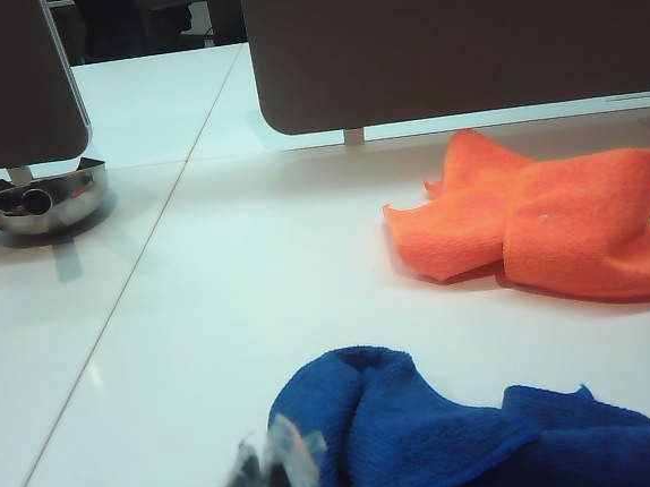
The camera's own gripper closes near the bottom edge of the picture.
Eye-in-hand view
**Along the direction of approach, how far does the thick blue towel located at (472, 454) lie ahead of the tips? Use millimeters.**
71

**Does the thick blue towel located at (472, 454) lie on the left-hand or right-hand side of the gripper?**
right

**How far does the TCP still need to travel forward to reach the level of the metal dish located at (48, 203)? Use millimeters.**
363

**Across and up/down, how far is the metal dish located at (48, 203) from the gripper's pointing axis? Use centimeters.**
22.8 left, 8.8 down

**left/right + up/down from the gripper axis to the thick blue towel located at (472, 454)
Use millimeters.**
68 right, 73 down

